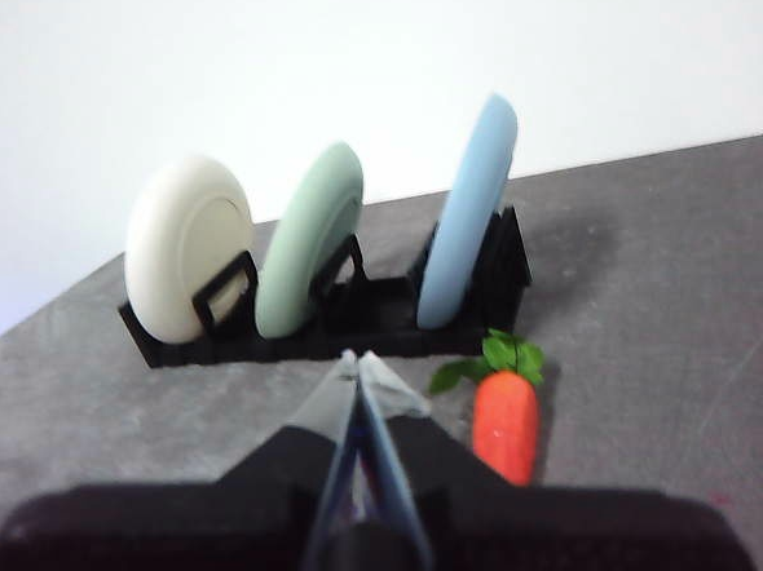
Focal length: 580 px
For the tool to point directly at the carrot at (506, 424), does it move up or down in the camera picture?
down

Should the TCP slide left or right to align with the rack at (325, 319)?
left

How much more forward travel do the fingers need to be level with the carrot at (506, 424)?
roughly 17.9cm

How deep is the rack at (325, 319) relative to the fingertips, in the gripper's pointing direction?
roughly 37.1cm

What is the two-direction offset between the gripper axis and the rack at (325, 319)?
left by 3.1cm, then down by 17.7cm

